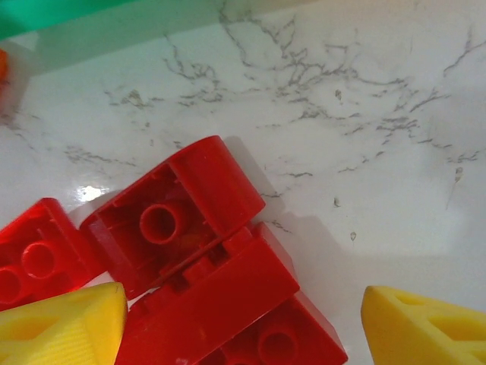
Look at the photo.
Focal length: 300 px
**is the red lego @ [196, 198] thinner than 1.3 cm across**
No.

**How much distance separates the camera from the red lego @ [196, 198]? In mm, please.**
95

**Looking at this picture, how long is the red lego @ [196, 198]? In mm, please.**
56

